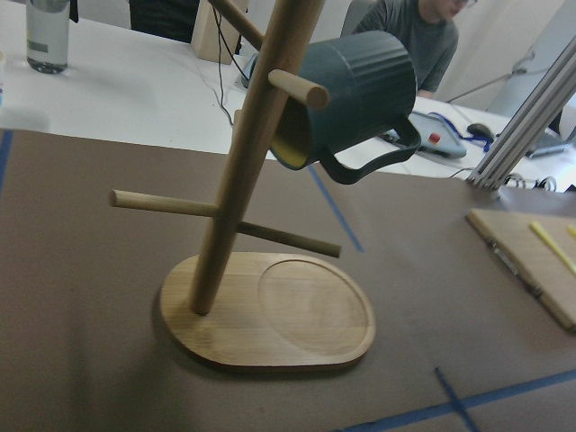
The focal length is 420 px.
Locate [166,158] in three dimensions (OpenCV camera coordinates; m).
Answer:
(-0.158, -0.078, 0.546)

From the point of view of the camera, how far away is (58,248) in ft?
1.25

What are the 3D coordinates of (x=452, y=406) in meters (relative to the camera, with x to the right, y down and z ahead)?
(0.157, 0.180, 0.401)

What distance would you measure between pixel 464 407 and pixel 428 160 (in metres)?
0.81

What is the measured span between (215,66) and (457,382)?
0.97 metres

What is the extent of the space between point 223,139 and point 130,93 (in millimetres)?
217

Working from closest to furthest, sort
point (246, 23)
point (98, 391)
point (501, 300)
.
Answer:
point (246, 23) → point (98, 391) → point (501, 300)

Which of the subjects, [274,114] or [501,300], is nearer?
[274,114]

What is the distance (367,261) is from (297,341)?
17.7 centimetres

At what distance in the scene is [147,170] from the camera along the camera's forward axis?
514mm

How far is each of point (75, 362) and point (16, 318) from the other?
0.06 m

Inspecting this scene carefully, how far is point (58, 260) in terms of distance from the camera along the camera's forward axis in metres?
0.37

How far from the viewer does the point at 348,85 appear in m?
0.27

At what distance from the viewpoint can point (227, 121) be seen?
0.90 metres

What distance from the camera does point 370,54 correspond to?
282 millimetres

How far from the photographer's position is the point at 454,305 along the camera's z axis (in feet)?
1.71

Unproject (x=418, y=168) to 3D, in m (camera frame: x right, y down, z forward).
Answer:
(0.331, -0.126, 1.062)

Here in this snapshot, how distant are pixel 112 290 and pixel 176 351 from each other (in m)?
0.08

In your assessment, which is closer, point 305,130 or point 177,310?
point 305,130

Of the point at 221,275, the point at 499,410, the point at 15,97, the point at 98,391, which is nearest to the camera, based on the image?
the point at 98,391

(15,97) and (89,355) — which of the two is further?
(15,97)

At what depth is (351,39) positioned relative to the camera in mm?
290

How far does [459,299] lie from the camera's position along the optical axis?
20.99 inches
